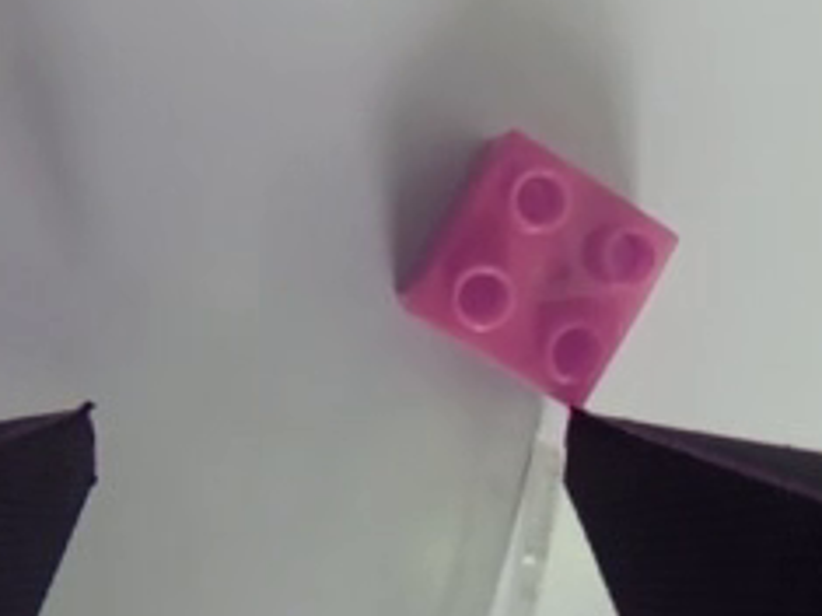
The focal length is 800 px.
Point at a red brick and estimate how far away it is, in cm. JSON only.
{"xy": [540, 264], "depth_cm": 11.3}
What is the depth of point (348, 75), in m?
0.132
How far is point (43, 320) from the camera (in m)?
0.133
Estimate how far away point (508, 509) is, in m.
0.135
